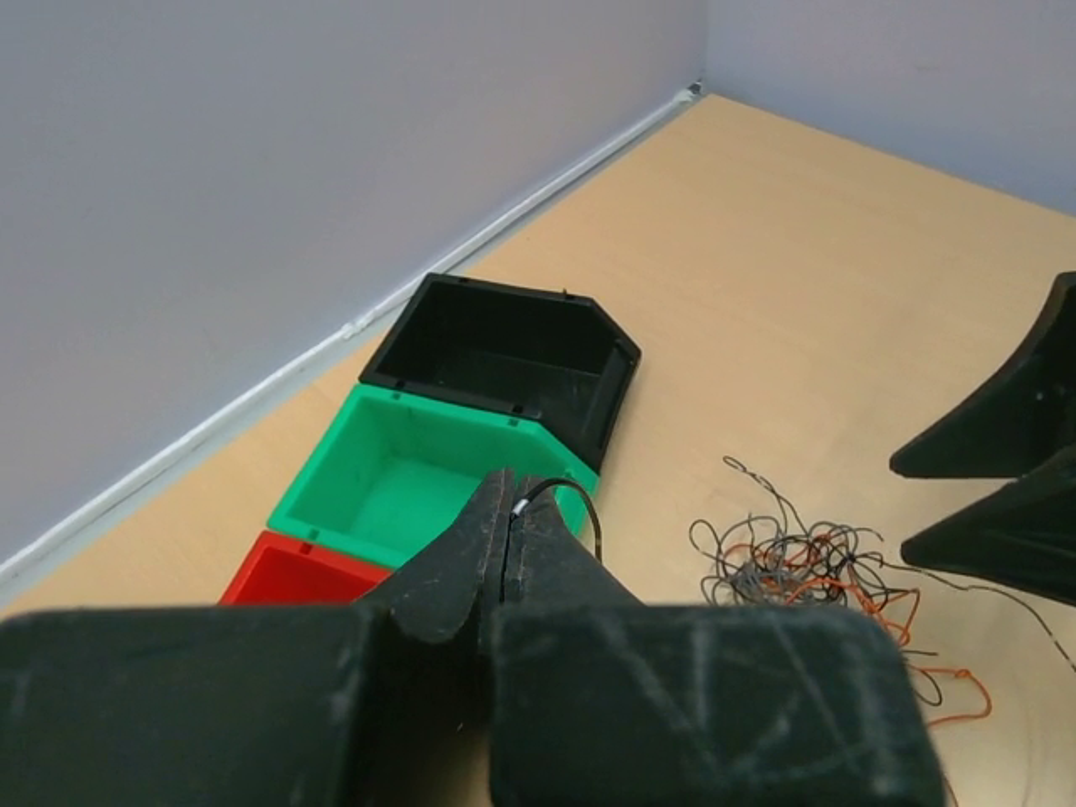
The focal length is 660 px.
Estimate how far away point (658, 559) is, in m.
0.45
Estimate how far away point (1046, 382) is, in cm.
30.1
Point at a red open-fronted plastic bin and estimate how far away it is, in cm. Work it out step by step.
Location: (286, 570)
Edge pixels: (239, 568), (385, 568)
Size in the image = 385 - 239 = 146 px
Physical size: about 8.9 cm
Depth = focal length * physical size / size in the image = 660 * 8.9 / 146 = 40.2 cm
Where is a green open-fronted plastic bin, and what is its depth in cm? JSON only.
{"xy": [400, 461], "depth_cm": 51.6}
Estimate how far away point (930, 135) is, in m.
0.68
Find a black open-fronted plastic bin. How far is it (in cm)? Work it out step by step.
Location: (543, 357)
Edge pixels: (404, 312), (624, 397)
Size in the image = sqrt((624 - 404)^2 + (397 - 312)^2) = 236 px
Physical size: about 18.1 cm
Depth = focal length * physical size / size in the image = 660 * 18.1 / 236 = 50.6 cm
